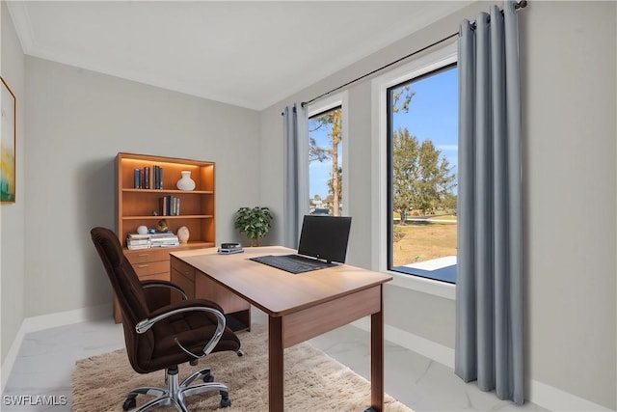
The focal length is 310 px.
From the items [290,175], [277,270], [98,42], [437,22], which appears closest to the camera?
[277,270]

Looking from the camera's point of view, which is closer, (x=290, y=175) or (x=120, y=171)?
(x=120, y=171)

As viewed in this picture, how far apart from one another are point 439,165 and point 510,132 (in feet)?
2.53

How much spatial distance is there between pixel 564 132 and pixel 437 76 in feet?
3.77

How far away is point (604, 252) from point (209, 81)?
385 cm

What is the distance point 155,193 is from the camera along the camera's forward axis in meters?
3.68

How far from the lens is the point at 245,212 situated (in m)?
4.13

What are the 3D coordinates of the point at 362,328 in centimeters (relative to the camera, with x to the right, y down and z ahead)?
(51, 118, 298)

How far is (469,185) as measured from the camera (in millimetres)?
2115

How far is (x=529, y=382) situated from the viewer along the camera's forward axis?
6.24 feet

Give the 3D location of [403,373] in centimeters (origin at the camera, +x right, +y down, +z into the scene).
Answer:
(68, 119, 220)

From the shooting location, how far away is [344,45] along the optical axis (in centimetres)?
292

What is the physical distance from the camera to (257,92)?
406 centimetres

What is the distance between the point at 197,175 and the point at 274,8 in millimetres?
2350

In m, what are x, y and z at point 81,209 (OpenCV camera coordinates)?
(-2.35, 0.04, 3.21)

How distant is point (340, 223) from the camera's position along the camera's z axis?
6.70ft

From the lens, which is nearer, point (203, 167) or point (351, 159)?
point (351, 159)

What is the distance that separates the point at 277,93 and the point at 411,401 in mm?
3625

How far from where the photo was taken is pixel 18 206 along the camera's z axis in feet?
8.53

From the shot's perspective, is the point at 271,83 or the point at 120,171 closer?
the point at 120,171

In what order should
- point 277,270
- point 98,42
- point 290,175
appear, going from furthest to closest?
1. point 290,175
2. point 98,42
3. point 277,270

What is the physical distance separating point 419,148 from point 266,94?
90.0 inches

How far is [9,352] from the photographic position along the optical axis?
2236mm
